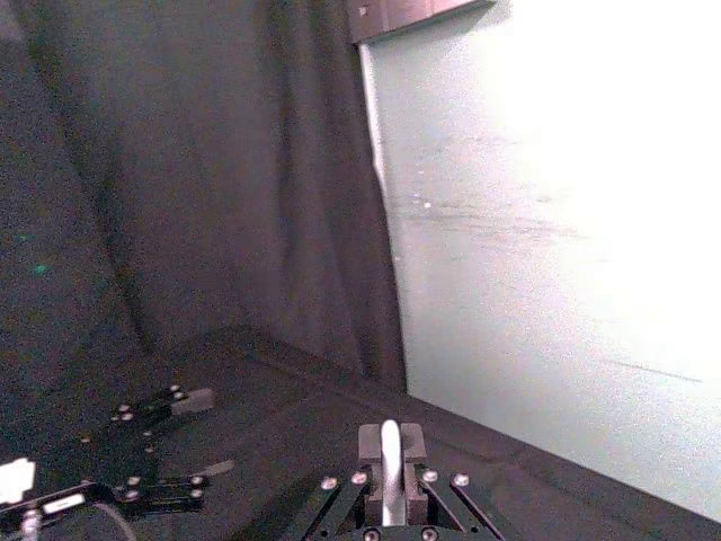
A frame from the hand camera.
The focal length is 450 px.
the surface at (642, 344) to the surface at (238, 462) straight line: 57 centimeters
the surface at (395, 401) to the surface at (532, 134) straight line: 43 centimeters
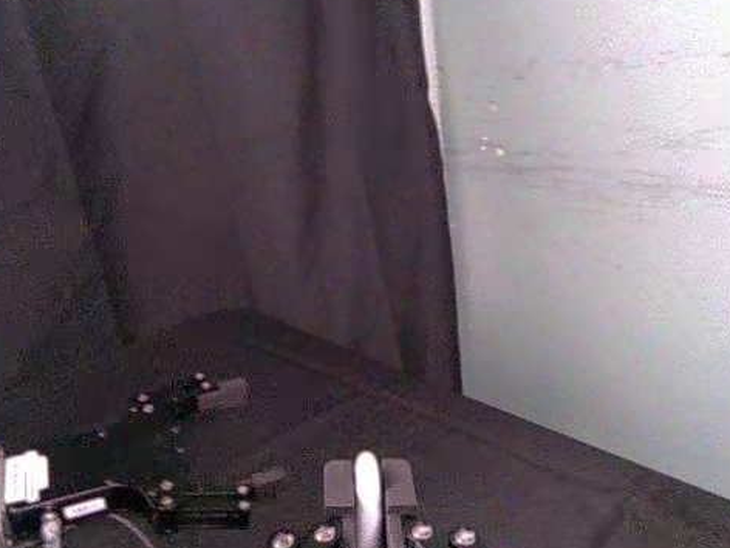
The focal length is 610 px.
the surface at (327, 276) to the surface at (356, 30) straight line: 36 centimeters
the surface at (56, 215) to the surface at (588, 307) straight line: 68 centimeters
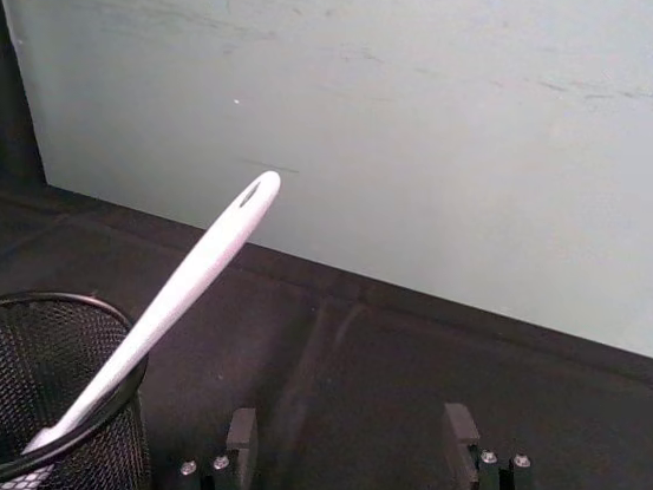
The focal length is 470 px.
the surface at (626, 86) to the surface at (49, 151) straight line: 94 centimeters
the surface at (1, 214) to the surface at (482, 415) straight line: 45 centimeters
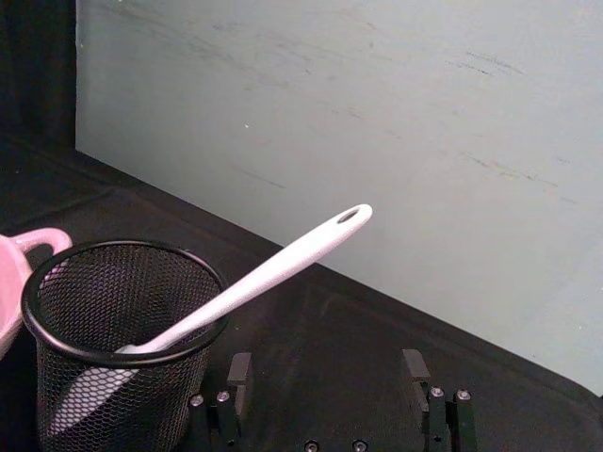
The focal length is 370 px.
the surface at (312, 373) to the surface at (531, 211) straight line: 53 centimeters
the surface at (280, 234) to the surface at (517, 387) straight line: 53 centimeters
